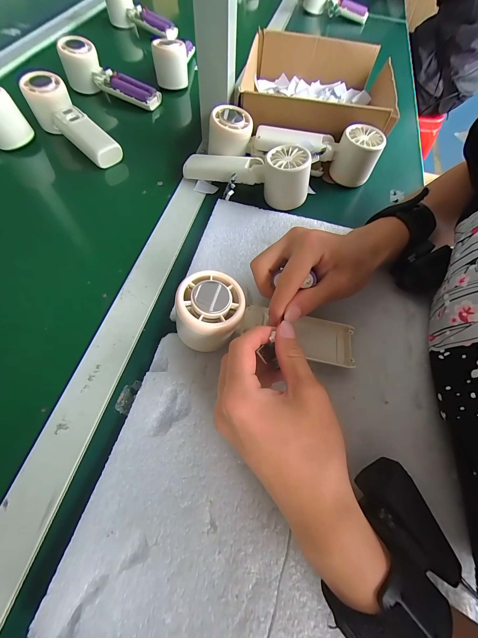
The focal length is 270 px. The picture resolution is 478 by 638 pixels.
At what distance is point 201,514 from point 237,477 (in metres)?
0.04

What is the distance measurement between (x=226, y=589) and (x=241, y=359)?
0.503ft

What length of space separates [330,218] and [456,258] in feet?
0.65

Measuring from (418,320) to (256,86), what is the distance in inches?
18.69

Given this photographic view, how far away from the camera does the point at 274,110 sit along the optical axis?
34.8 centimetres

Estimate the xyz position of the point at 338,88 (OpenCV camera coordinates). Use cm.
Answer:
(17.1, -39.5, 45.6)

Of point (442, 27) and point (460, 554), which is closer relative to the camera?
point (460, 554)

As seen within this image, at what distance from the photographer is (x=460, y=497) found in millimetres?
206

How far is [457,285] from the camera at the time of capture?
22.4 cm

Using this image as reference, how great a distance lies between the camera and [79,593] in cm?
16.7

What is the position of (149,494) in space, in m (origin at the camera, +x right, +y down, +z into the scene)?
(-0.066, 0.130, 0.196)

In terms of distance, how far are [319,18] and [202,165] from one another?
736mm

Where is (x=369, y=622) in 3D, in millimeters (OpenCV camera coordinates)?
(64, 149, 130)

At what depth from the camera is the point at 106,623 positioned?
16.3 cm

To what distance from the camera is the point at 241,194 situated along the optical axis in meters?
0.34

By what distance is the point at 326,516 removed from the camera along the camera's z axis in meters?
0.14

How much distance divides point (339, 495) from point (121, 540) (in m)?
0.15

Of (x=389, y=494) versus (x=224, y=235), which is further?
(x=224, y=235)

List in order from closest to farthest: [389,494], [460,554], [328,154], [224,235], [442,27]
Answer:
1. [389,494]
2. [460,554]
3. [224,235]
4. [328,154]
5. [442,27]

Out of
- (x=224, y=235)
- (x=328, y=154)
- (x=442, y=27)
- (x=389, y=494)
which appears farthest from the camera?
(x=442, y=27)

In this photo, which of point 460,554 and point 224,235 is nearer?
point 460,554

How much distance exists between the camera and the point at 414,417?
22.8 cm

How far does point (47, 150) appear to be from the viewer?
41.8 centimetres
